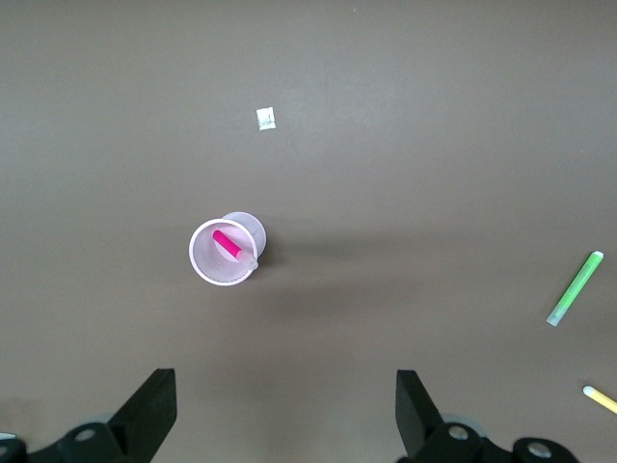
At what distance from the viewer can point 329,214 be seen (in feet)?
1.869

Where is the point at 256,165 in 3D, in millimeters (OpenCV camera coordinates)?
(-82, -105, 559)

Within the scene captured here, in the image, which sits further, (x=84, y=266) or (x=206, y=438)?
(x=206, y=438)

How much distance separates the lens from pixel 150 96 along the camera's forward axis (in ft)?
1.790

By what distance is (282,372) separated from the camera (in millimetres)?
625

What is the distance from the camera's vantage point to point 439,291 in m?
0.586

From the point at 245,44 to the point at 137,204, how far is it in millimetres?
289

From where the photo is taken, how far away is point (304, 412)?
63.8 cm

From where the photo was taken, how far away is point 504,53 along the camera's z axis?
1.689 ft

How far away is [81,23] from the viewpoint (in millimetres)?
529

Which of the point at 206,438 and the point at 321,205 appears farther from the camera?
the point at 206,438

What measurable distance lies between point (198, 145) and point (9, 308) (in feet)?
1.407

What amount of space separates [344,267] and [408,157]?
19.1 centimetres

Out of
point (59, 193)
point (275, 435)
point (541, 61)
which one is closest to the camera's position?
point (541, 61)

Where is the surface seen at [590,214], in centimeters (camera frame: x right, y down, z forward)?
(41.7, -3.2, 55.3)

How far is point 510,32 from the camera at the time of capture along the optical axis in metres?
0.509

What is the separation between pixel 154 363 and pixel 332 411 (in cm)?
31.3

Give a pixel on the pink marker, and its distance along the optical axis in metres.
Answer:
[228, 244], 0.539 metres

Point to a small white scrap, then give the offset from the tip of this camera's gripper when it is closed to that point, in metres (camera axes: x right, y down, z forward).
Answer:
(267, 118), offset (-0.054, -0.234, 0.381)
